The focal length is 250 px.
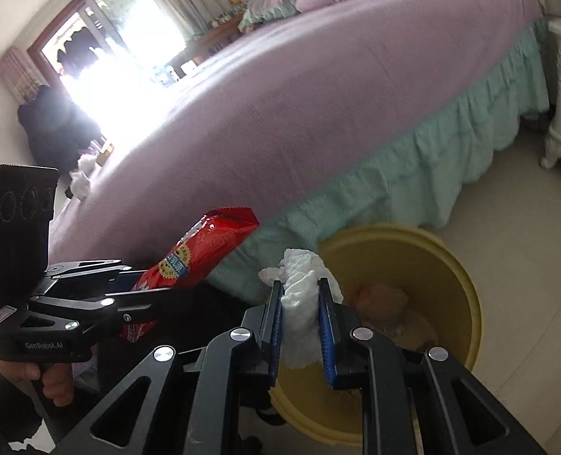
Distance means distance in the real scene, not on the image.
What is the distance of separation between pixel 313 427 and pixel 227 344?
9.50 inches

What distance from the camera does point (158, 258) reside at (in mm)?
269

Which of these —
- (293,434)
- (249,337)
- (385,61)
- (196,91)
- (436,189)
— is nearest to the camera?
(249,337)

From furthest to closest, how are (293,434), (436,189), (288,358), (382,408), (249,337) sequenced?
(293,434)
(436,189)
(288,358)
(249,337)
(382,408)

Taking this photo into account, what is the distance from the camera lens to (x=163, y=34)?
186.1cm

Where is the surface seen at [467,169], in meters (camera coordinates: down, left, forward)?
(-0.120, -0.380, 0.395)

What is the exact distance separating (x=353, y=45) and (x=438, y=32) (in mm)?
148

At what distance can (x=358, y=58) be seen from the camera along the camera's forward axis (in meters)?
0.223

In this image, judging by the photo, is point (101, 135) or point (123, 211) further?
point (101, 135)

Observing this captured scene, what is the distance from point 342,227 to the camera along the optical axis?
14.27 inches

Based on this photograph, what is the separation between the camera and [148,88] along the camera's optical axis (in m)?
2.210

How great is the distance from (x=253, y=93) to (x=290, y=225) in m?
0.166

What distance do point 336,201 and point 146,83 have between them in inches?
113.78

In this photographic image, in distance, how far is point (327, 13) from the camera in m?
0.358

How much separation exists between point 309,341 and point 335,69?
10.13 inches

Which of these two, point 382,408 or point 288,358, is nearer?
point 382,408

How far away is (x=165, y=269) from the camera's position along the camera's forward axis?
5.73 inches

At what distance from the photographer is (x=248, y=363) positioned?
0.071 metres

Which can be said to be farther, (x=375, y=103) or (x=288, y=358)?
(x=375, y=103)

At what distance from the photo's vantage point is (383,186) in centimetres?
32.9

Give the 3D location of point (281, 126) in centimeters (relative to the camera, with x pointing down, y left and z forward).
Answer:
(-10.3, 0.0, 24.0)

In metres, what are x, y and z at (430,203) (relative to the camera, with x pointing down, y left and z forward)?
(-0.044, -0.268, 0.388)

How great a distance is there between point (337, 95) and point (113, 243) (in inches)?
11.79
